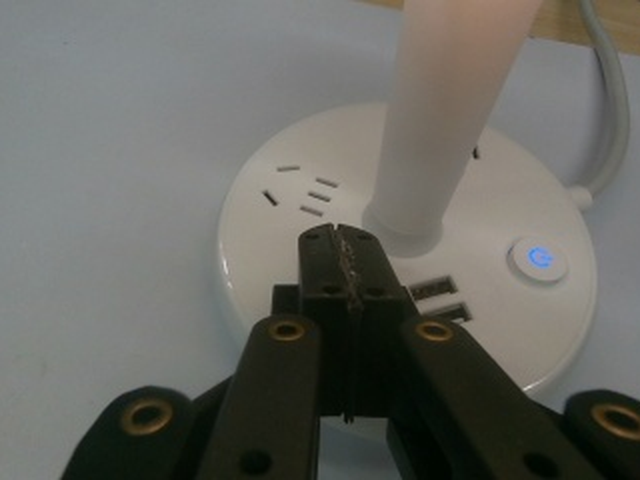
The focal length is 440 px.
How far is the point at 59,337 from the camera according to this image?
0.143 meters

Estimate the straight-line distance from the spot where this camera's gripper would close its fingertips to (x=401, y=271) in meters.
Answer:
0.027

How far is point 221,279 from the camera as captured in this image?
0.418ft

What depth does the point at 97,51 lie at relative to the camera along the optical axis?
0.742 ft

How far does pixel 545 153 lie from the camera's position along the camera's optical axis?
19.7 cm

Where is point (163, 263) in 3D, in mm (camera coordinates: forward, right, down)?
(160, -59, 9)

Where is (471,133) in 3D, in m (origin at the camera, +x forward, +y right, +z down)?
(0.093, 0.031, -0.022)

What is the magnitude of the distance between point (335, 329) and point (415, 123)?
47 mm

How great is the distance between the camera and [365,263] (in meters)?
0.089

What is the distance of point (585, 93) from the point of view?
21.9 cm

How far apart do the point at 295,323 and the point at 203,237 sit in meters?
0.102

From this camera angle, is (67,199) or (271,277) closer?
(271,277)

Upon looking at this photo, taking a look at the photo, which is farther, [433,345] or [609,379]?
[609,379]

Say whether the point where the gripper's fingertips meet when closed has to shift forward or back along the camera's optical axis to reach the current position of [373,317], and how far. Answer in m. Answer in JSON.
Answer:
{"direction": "back", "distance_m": 0.035}

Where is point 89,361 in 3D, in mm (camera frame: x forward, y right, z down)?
(139, -77, 40)

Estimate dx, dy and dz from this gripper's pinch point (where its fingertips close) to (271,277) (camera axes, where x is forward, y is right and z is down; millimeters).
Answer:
(13, -16, 2)

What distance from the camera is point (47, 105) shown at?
0.203m

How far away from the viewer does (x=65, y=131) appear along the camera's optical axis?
7.64 inches

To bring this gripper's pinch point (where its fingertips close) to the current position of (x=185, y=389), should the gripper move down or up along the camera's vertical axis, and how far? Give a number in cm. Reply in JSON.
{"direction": "down", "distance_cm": 3.9}

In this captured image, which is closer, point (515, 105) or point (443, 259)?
point (443, 259)

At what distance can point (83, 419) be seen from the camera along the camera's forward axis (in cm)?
13.0

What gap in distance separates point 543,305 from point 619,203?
91mm

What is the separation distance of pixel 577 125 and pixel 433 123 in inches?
6.02

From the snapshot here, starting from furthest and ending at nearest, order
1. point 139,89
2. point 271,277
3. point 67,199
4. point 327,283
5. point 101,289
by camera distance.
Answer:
point 139,89
point 67,199
point 101,289
point 271,277
point 327,283

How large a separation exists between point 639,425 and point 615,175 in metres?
0.143

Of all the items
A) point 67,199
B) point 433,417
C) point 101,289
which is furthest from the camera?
point 67,199
